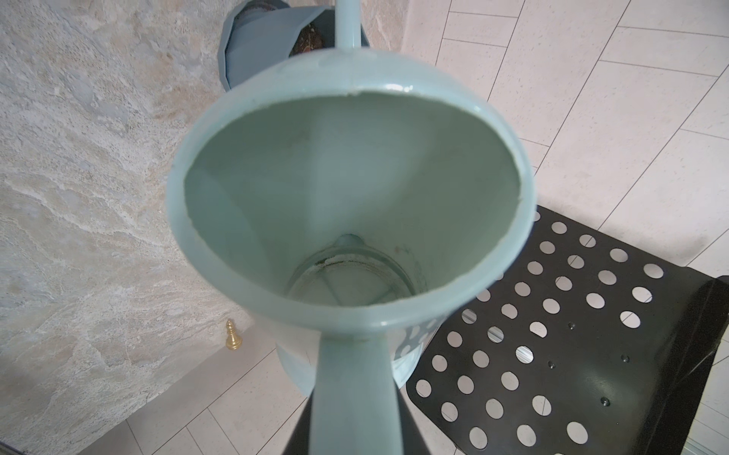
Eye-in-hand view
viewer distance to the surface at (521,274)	0.43 m
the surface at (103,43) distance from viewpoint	0.22 m
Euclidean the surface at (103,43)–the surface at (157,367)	0.39 m
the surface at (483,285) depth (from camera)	0.06 m
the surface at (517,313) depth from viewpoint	0.40 m
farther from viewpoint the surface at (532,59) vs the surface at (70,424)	The surface at (532,59)
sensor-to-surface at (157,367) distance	0.40 m
